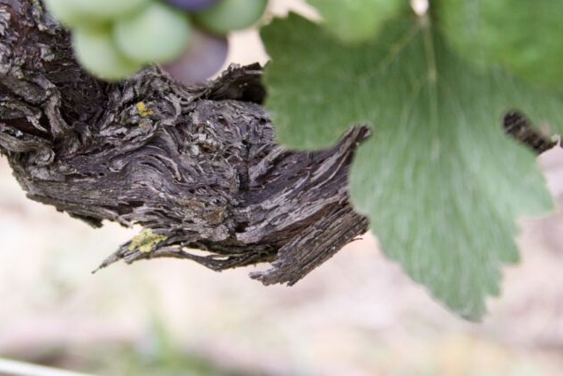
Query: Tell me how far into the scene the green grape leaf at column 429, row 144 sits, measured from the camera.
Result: 273 millimeters.
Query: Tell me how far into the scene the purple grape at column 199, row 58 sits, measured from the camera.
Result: 248 millimeters.
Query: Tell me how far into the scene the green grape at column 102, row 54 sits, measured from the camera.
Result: 243 millimeters.
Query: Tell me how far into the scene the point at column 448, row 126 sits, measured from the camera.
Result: 274 millimeters.
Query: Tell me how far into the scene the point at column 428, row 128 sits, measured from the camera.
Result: 274 millimeters.
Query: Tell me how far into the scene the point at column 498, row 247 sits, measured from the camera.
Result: 269 millimeters.
